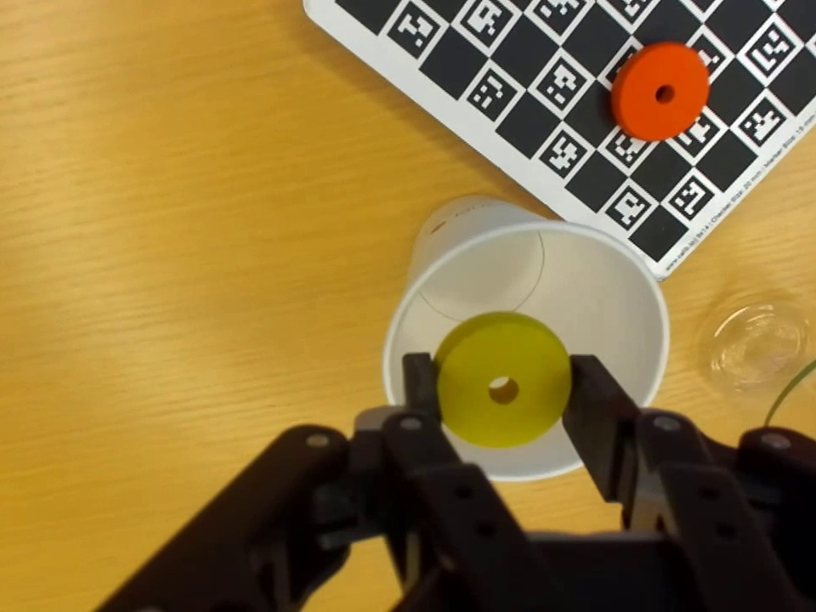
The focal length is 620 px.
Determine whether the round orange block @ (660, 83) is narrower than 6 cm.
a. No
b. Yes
b
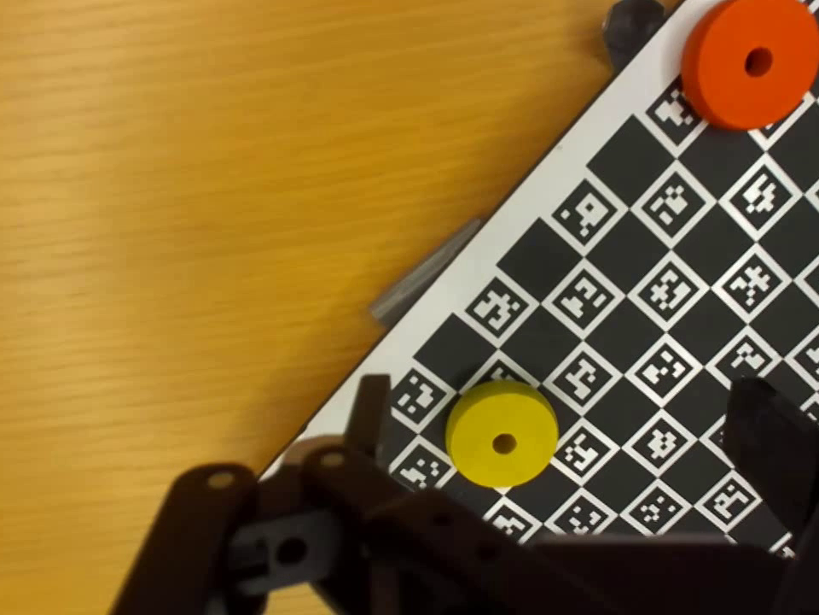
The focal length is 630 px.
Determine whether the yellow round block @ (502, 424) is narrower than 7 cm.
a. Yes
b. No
a
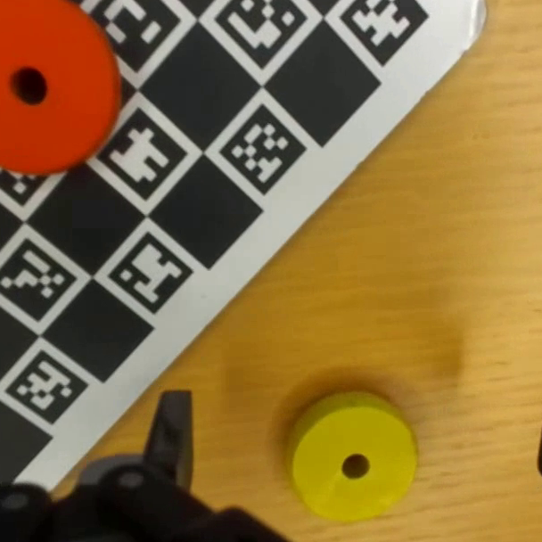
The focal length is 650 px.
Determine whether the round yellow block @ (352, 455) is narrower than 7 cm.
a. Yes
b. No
a
